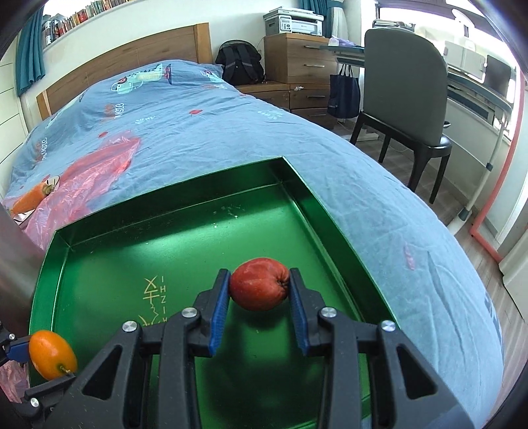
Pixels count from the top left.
Looking through the camera, the green tray is about 165 millimeters away.
The physical width of the red apple comes out to 32 millimeters.
As the crow flies, the red apple at (259, 283) to the green tray at (138, 259) is 130 millimeters.
From the lens, the red apple is about 100 millimeters away.
